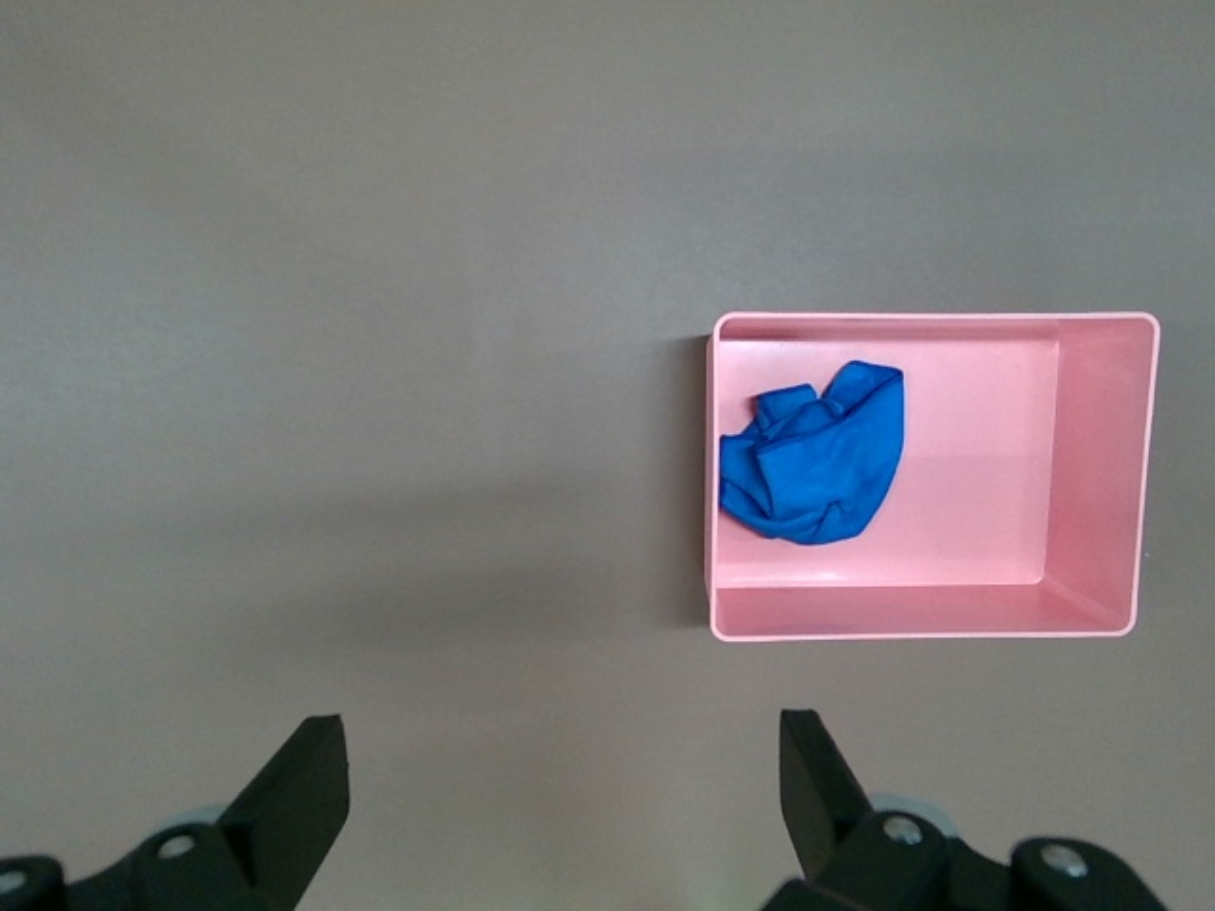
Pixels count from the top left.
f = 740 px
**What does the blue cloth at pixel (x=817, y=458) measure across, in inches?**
5.9 inches

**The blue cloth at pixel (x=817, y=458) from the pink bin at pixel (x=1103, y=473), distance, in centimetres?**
22.3 centimetres

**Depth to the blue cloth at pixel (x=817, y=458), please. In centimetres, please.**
59.0 centimetres

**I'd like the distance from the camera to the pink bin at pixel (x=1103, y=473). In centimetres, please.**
57.2 centimetres

